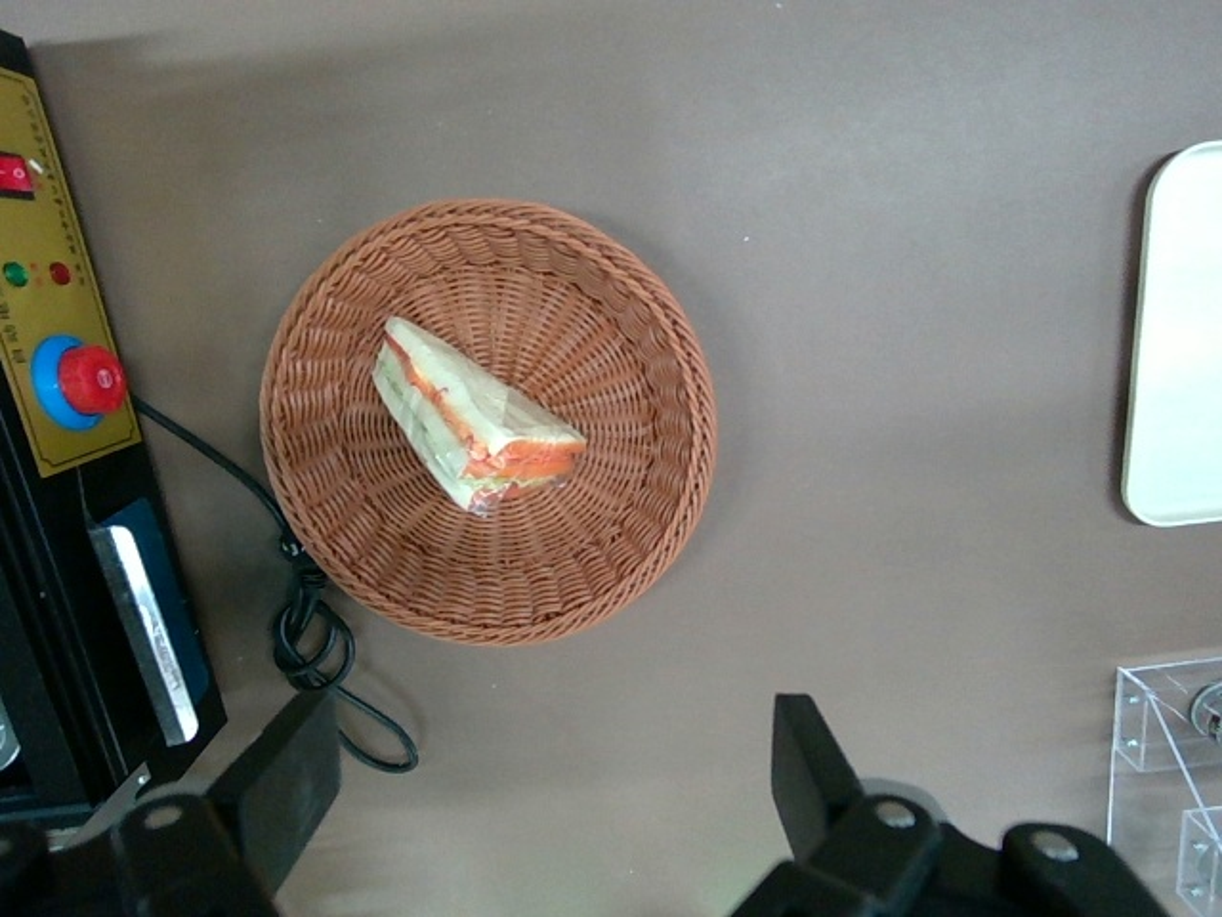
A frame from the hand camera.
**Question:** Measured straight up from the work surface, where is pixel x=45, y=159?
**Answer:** 2.4 centimeters

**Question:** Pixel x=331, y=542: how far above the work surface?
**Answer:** 4.8 centimeters

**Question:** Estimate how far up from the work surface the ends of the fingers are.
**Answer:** 37.5 centimeters

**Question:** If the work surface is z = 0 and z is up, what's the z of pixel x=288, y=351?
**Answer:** 5.5 centimeters

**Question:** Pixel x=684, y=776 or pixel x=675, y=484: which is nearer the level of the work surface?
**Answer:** Pixel x=684, y=776

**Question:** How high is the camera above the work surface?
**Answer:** 51.9 centimeters

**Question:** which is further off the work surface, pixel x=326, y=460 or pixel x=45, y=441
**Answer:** Pixel x=45, y=441

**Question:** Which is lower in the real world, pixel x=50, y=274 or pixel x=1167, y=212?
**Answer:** Pixel x=1167, y=212

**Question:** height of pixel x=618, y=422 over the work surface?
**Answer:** 1.5 centimeters

